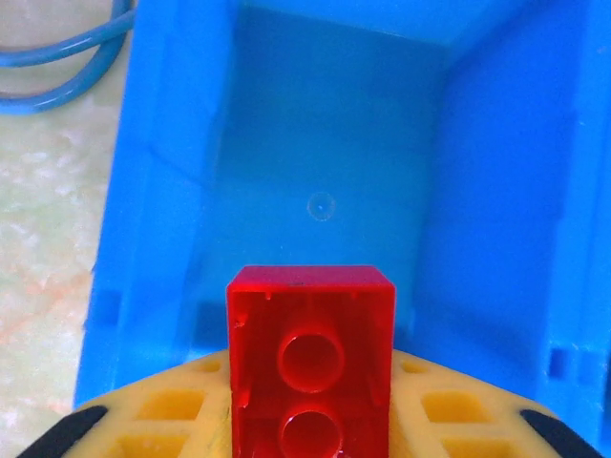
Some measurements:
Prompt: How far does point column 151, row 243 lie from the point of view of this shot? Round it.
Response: 13 centimeters

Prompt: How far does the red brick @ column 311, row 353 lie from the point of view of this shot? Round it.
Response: 7 centimeters

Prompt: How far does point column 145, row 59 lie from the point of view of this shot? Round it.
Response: 11 centimeters

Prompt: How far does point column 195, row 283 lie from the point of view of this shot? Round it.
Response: 21 centimeters

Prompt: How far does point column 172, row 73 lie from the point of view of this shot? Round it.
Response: 12 centimeters

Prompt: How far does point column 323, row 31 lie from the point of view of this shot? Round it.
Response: 22 centimeters

